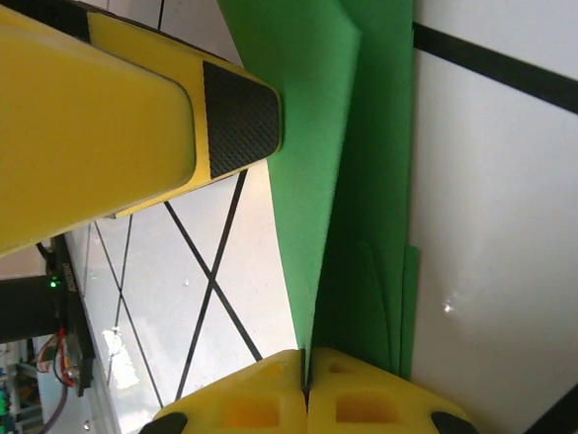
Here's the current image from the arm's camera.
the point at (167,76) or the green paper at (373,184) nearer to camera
The green paper at (373,184).
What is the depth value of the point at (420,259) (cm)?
About 7.5 cm.
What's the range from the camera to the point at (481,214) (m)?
About 0.065 m.
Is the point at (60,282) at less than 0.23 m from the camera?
No.
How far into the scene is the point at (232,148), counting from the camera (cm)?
About 10.0 cm.
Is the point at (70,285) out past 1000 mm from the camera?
No.
